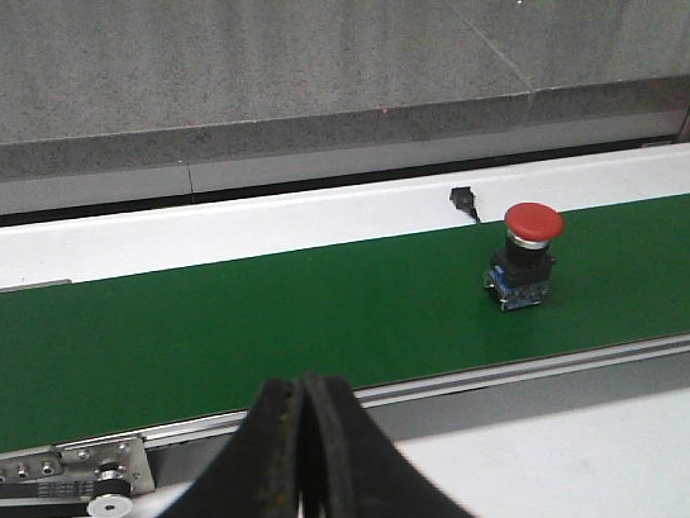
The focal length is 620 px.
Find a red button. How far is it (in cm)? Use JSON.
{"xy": [536, 222], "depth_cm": 42.2}
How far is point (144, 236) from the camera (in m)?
0.642
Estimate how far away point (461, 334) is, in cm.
44.2
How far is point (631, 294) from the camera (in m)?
0.467
